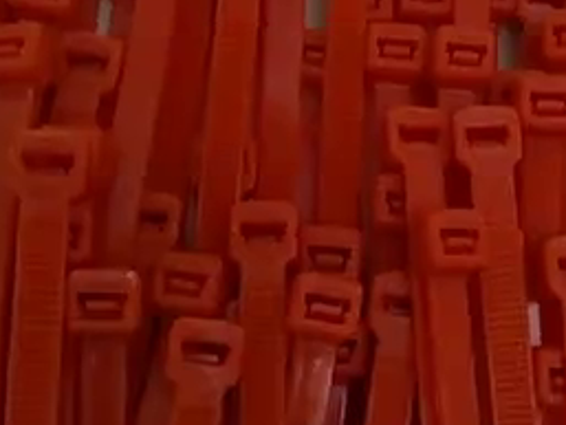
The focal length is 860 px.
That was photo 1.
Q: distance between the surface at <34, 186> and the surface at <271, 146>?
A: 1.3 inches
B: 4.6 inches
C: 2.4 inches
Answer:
A
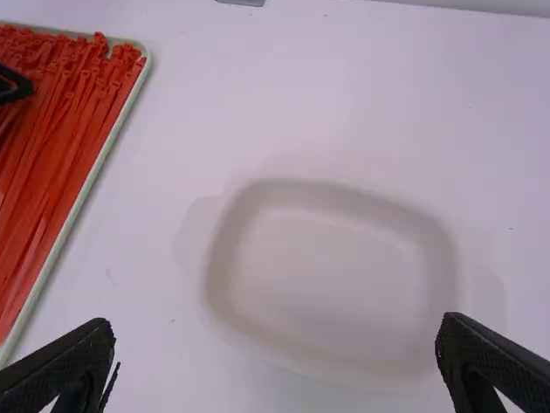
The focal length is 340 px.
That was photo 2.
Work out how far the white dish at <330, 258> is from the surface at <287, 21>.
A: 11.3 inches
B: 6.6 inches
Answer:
A
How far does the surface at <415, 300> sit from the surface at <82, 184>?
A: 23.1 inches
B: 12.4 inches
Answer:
B
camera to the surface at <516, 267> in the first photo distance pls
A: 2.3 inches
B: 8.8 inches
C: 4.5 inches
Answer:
C
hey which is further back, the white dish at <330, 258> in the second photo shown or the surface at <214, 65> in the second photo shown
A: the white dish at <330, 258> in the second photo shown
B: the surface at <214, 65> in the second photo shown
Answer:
B
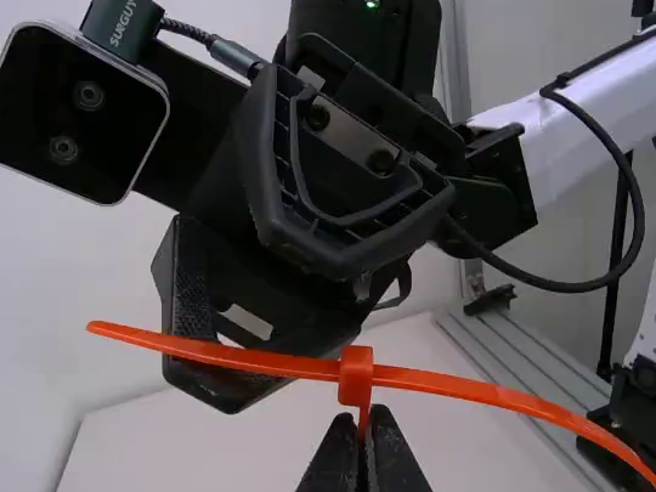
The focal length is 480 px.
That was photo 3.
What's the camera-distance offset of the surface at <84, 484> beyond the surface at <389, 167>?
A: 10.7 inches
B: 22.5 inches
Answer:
B
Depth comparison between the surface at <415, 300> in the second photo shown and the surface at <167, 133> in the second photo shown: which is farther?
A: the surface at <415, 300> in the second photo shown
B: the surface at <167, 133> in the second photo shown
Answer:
B
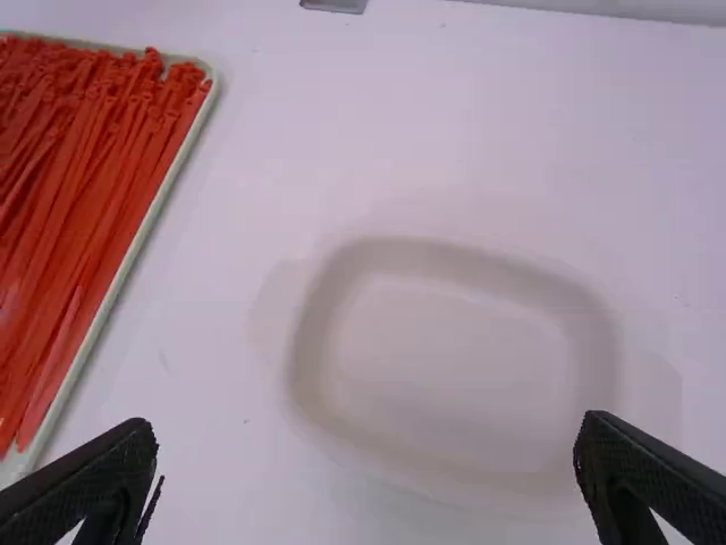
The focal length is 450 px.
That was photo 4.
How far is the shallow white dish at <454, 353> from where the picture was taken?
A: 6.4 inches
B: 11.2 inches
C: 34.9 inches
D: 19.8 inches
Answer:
B
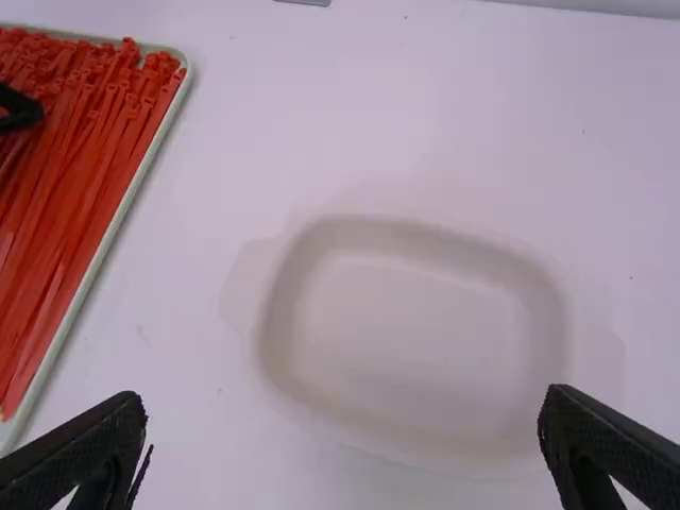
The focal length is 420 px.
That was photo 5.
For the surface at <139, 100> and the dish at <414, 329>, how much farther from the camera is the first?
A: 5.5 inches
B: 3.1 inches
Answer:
B
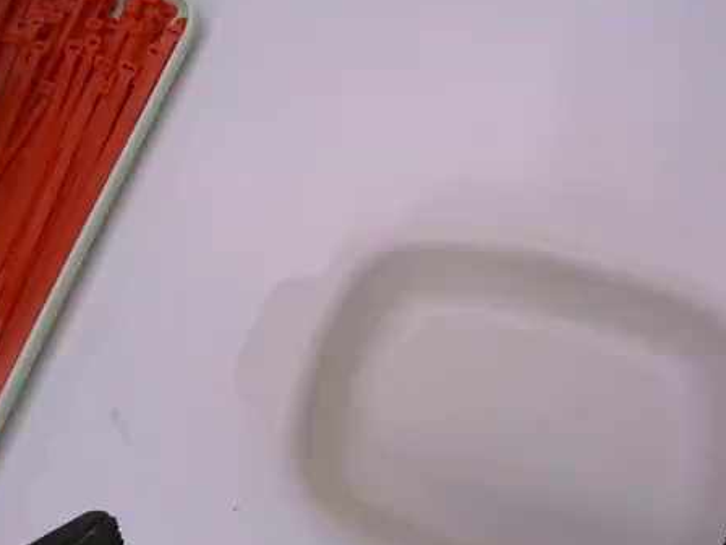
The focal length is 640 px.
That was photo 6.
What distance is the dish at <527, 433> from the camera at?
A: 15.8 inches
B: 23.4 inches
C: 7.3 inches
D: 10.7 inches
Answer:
D
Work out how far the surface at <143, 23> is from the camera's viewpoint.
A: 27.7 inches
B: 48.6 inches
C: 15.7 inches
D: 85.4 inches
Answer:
C
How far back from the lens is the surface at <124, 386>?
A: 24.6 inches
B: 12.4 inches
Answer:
B
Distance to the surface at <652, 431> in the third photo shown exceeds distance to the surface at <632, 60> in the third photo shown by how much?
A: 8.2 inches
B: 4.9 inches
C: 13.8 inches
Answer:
B
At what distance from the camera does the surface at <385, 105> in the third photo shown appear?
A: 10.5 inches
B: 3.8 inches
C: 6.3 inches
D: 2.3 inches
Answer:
C
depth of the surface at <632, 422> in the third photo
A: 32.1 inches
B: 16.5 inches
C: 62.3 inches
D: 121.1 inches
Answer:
B
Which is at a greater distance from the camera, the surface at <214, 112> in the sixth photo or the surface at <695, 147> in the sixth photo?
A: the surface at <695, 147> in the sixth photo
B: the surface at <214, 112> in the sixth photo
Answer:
B
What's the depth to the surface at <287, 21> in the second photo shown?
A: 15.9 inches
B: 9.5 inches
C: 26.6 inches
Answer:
A
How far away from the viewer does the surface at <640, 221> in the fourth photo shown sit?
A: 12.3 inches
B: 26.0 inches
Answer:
A
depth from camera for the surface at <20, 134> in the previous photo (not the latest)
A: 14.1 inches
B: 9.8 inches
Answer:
A
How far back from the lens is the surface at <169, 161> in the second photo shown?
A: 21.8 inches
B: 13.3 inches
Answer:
B
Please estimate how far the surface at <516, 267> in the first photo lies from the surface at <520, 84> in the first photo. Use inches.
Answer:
1.0 inches.
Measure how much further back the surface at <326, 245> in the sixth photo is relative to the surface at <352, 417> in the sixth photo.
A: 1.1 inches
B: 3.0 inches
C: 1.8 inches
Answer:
C
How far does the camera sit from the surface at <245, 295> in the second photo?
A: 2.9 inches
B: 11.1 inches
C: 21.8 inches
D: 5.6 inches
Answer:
B
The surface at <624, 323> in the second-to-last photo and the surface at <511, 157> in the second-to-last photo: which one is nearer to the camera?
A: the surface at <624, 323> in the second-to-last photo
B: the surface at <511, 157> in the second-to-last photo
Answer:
A
